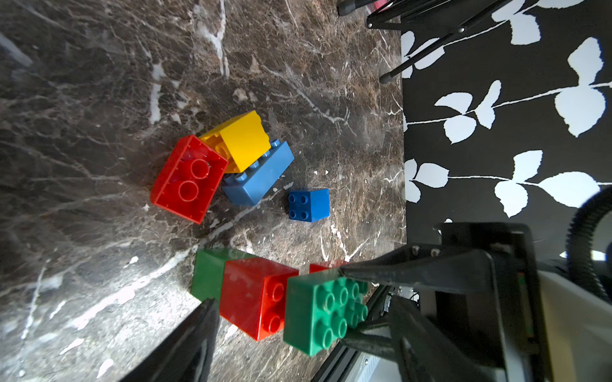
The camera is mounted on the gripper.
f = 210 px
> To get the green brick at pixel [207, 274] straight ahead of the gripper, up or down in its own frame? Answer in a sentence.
For pointing at the green brick at pixel [207, 274], the required vertical shift in the gripper's frame is down.
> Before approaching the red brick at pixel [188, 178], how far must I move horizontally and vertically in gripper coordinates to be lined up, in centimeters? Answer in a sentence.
In the tool frame, pointing the fingers straight at the red brick at pixel [188, 178] calls for a shift of 7.4 centimeters left and 2.7 centimeters up.
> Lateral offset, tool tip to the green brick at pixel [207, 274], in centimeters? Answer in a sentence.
I need to move sideways to line up with the green brick at pixel [207, 274], and the move is 6.6 centimeters left.
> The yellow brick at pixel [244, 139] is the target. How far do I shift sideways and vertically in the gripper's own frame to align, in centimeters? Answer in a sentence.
In the tool frame, pointing the fingers straight at the yellow brick at pixel [244, 139] calls for a shift of 4.3 centimeters left and 4.3 centimeters up.
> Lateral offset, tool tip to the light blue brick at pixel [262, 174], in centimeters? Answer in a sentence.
I need to move sideways to line up with the light blue brick at pixel [262, 174], and the move is 3.2 centimeters left.
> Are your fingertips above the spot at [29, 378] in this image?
Yes.
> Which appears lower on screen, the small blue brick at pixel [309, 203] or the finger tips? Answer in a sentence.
The finger tips are lower in the 2D image.
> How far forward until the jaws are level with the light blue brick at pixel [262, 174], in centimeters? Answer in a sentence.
For the fingertips to be even with the light blue brick at pixel [262, 174], the arm must advance 10.1 centimeters.
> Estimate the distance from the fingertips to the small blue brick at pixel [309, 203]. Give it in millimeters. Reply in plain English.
Straight-line range from the fingertips to the small blue brick at pixel [309, 203]: 140 millimeters.
